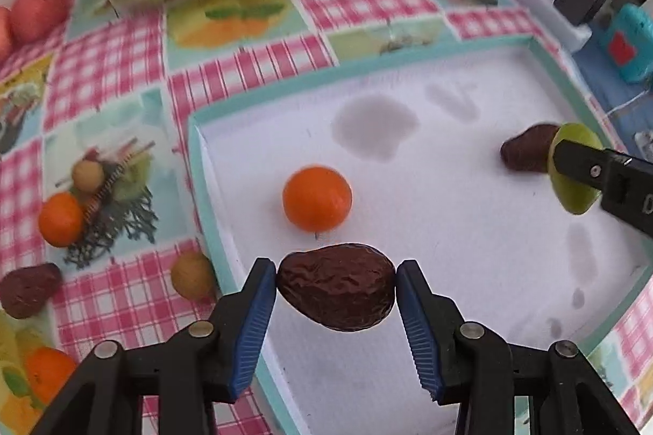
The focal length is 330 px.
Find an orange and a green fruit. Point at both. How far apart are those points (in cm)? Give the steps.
Orange: pixel (316, 198), depth ≈ 16.1 cm
Green fruit: pixel (575, 198), depth ≈ 14.4 cm
Offset across the image ≈ 14.0 cm
Depth offset = 16.1 - 14.4 = 1.7 cm
Straight-line distance = √(offset across the image² + depth offset²) = √(14.0² + 1.7²) = 14.1 cm
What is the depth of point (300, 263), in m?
0.11
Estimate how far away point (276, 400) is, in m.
0.13
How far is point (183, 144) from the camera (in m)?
0.20
